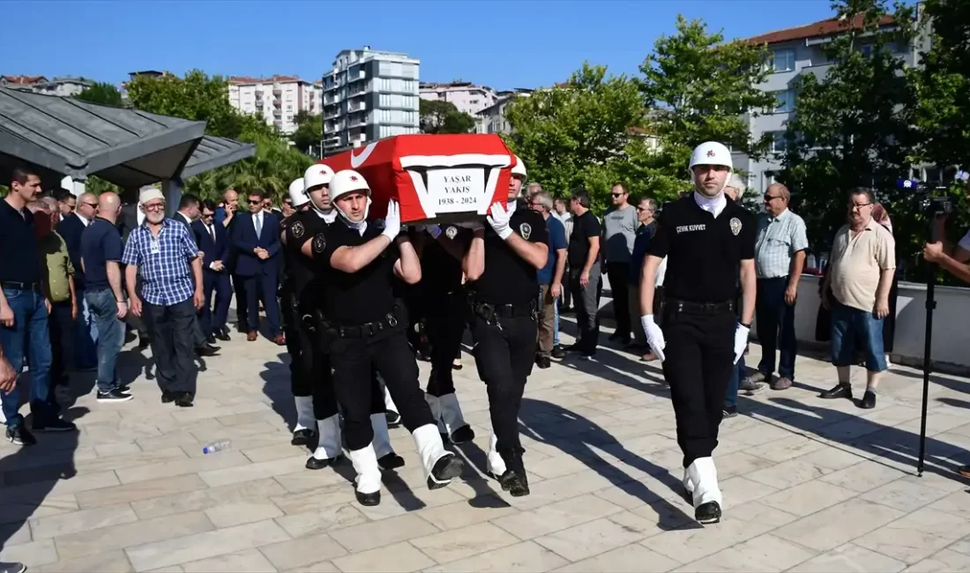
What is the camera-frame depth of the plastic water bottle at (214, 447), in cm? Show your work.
Edge pixels: (202, 451), (230, 442)
Actual size parallel to the image plane ≈ 23.2 cm
Size in the image = sqrt((230 - 202)^2 + (451 - 442)^2) = 29 px
Focal length ≈ 850 px
Depth = focal length * actual size / size in the image = 850 * 23.2 / 29 = 680.0 cm
